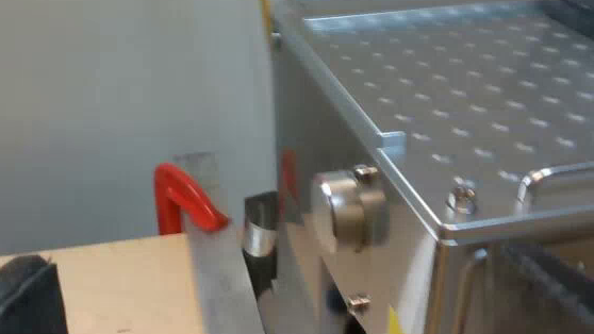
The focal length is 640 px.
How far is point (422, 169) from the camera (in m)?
0.241
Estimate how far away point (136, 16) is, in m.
0.793
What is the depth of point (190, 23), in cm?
81.4
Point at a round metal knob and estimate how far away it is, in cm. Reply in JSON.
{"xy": [346, 198], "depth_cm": 28.7}
